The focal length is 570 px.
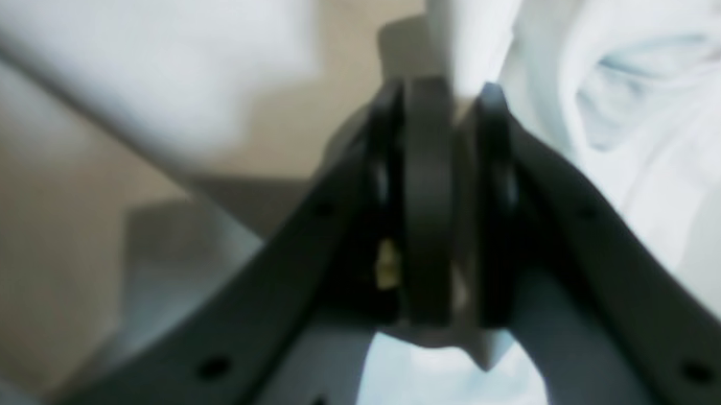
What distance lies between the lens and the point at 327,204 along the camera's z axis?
8.9cm

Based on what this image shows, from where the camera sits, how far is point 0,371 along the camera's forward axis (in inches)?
8.13

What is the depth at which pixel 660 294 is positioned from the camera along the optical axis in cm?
6.3

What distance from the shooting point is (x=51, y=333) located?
0.661ft

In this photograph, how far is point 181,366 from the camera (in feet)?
0.205

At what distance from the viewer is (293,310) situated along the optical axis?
2.71 inches

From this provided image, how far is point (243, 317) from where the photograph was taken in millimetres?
69

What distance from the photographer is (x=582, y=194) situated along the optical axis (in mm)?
83

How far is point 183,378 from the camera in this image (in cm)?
6.1
